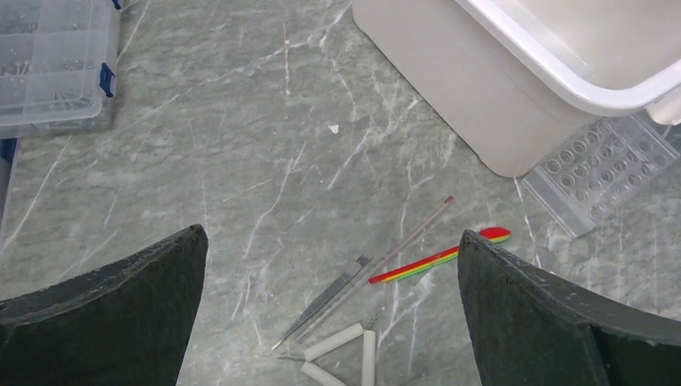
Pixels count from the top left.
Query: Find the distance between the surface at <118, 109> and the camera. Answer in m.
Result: 0.456
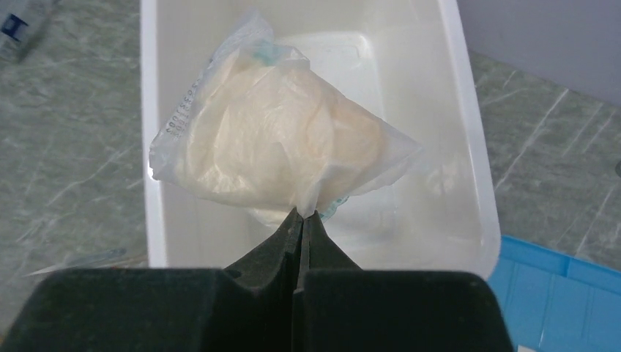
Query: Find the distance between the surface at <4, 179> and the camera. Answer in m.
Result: 0.404
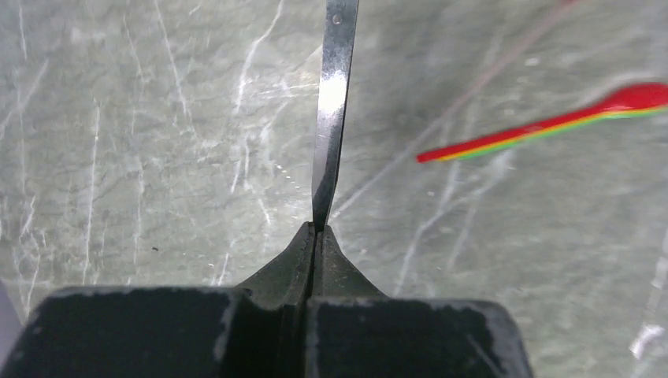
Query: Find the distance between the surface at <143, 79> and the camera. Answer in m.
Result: 0.214
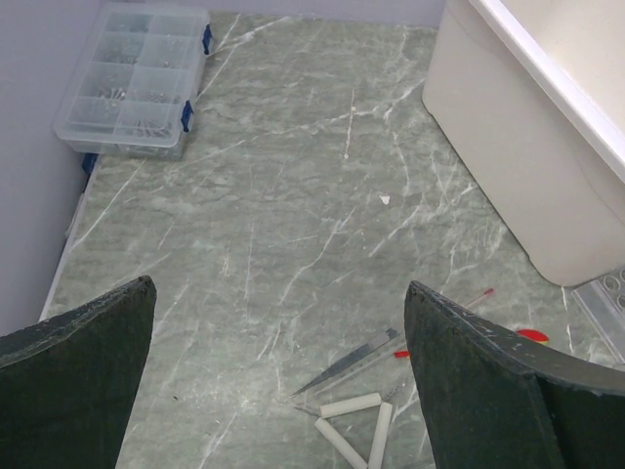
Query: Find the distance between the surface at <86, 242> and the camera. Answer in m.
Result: 0.432
